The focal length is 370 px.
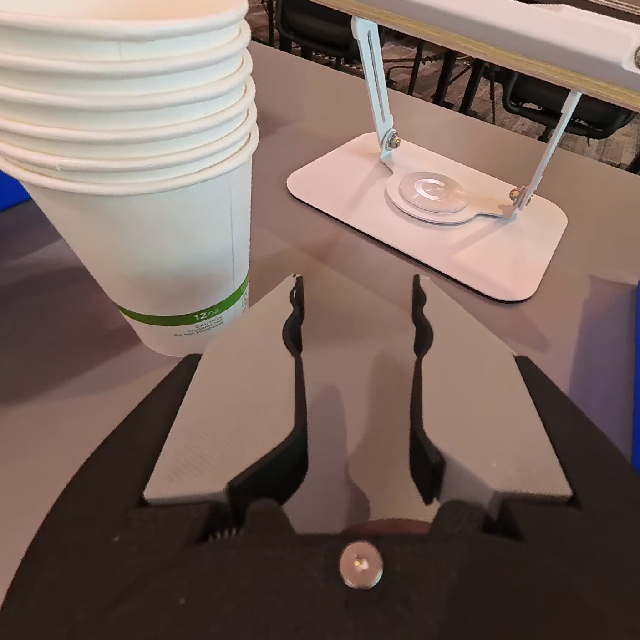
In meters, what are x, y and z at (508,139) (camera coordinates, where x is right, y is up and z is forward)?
(0.232, 0.220, 0.421)

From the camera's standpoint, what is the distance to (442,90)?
85.52 inches

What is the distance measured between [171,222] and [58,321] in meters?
0.13

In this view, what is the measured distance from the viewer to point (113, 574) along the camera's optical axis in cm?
5.6

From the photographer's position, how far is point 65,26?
87 millimetres

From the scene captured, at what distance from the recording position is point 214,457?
7.1 centimetres

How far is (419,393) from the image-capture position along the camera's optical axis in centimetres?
8.0

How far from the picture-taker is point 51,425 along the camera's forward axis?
0.604 feet

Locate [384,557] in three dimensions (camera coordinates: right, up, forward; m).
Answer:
(0.009, -0.033, 0.050)

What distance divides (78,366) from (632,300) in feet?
1.21

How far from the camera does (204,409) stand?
0.265ft

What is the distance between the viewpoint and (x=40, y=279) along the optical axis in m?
0.24

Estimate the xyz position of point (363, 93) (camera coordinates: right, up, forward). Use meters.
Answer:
(0.060, 0.301, 0.477)

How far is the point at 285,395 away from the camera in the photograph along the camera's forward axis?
0.08m

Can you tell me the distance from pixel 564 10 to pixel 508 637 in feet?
0.68

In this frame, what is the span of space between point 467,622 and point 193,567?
0.04 m

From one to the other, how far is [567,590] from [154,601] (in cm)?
5.2

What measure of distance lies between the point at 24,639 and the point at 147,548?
0.01 m
